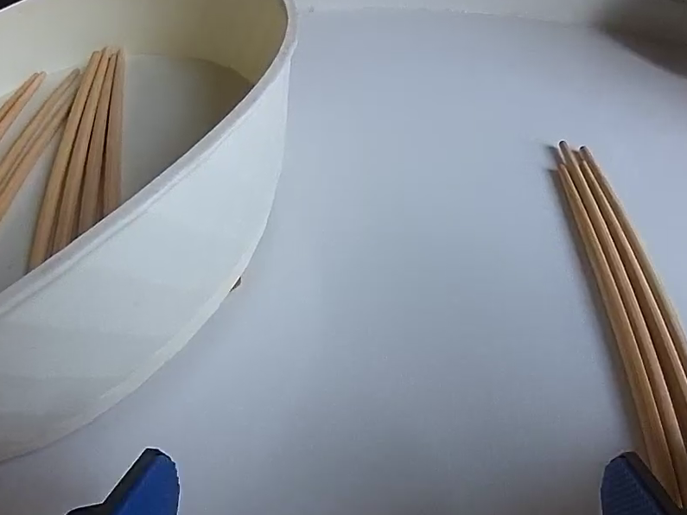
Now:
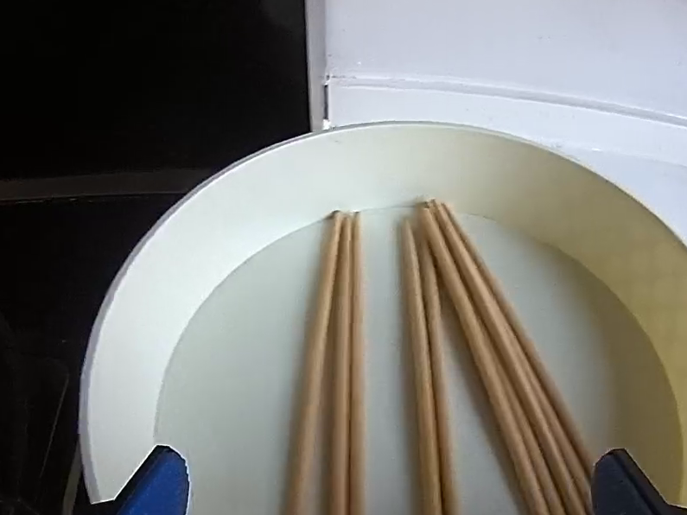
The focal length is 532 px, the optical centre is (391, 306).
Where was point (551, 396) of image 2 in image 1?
[110, 174]
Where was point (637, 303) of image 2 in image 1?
hidden
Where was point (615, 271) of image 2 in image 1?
[248, 63]
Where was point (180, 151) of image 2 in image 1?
out of view
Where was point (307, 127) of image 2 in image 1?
hidden
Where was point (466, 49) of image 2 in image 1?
out of view
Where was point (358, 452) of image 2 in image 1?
out of view
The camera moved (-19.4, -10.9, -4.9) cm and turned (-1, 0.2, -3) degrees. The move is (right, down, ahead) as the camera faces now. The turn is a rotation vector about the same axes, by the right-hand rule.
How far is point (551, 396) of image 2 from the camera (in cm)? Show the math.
Same point in image 1: (110, 174)
Lens distortion: too large to triangulate
Estimated depth ≈ 24.5 cm
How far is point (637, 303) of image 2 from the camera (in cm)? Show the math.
Same point in image 1: hidden, so can't triangulate
Estimated depth ≈ 27.8 cm
